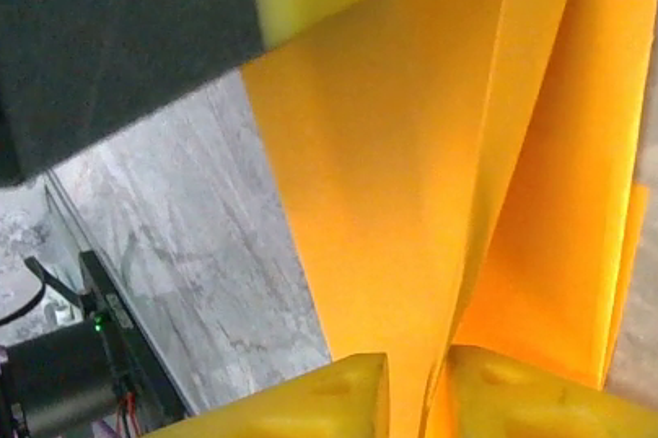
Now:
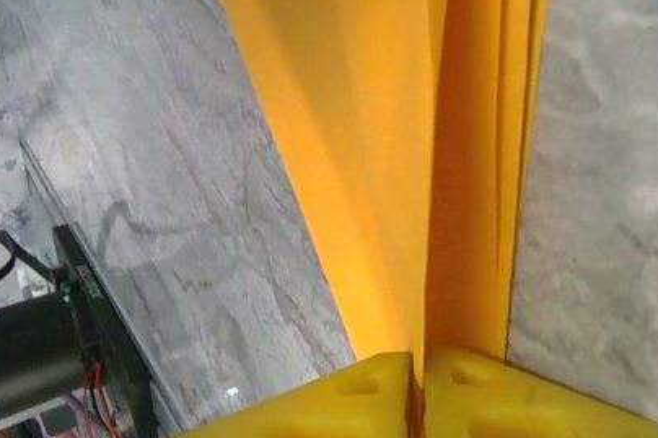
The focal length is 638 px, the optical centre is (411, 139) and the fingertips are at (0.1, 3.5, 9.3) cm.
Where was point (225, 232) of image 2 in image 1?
[285, 307]
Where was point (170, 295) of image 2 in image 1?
[215, 345]
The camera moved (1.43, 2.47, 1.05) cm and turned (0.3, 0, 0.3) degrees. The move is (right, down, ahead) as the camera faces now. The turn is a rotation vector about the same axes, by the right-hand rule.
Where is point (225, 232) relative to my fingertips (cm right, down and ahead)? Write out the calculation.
Match in image 1: (285, 307)
Lens distortion: small
With the camera's turn undone = (285, 307) rotated by (-0.3, 0, -0.3) degrees = (286, 311)
Shift in y = 311 − 232 = 79 px
Pixels from centre = 311 − 139 = 172 px
Depth = (focal length × move down − pixels from centre × move ahead) / shift = (638 × 2.47 − 172 × 1.05) / 79 = (1575.86 − 180.6) / 79 = 1395.26 / 79 = 17.7 cm
Right of the camera = (x − centre x) × depth / focal length = (225 − 411) × 17.7 / 638 = -5.2 cm
Down from the camera = (y − centre y) × depth / focal length = (232 − 139) × 17.7 / 638 = 2.6 cm
Offset = (right, down, depth) − fingertips = (-5.2, 2.6, 17.7) − (0.1, 3.5, 9.3) = (-5.3, -0.9, 8.4) cm
Is that point where the fingertips would close? no
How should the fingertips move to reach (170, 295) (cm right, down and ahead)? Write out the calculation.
Match in image 1: (215, 345)
Lens distortion: small
With the camera's turn undone = (215, 345) rotated by (-0.3, 0, -0.3) degrees = (216, 350)
Shift in y = 350 − 295 = 55 px
Pixels from centre = 350 − 139 = 211 px
Depth = (focal length × move down − pixels from centre × move ahead) / shift = (638 × 2.47 − 211 × 1.05) / 55 = (1575.86 − 221.55) / 55 = 1354.31 / 55 = 24.6 cm
Right of the camera = (x − centre x) × depth / focal length = (170 − 411) × 24.6 / 638 = -9.3 cm
Down from the camera = (y − centre y) × depth / focal length = (295 − 139) × 24.6 / 638 = 6.0 cm
Offset = (right, down, depth) − fingertips = (-9.3, 6.0, 24.6) − (0.1, 3.5, 9.3) = (-9.4, 2.5, 15.3) cm
Is that point where the fingertips would close? no
